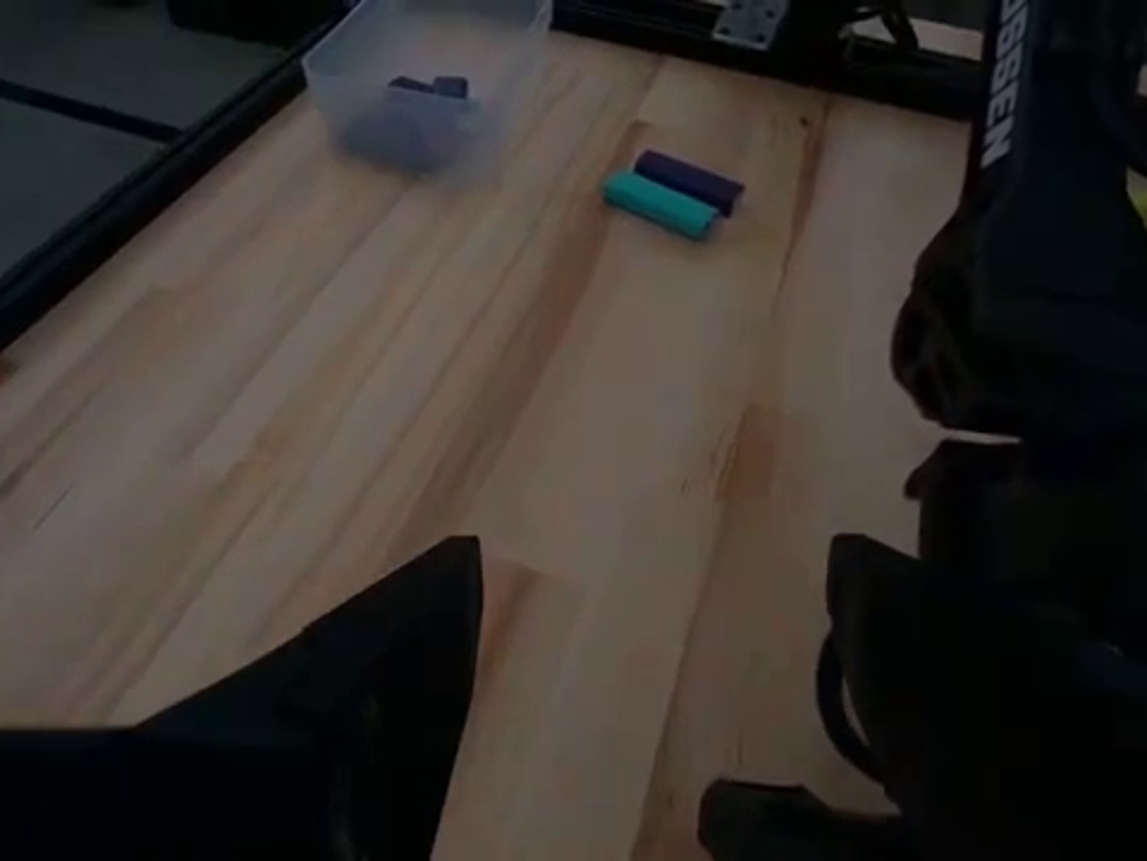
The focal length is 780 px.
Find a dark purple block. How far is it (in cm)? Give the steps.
Pixel: (677, 175)
Endpoints: (641, 156), (734, 200)
Apparent span = √((734 − 641)² + (200 − 156)²) = 103 px
Real span ≈ 7.3 cm
Distance from the camera = focal length × real span / apparent span = 780 × 7.3 / 103 = 55.3 cm
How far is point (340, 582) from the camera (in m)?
0.342
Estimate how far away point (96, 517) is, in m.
0.352
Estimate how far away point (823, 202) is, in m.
0.547
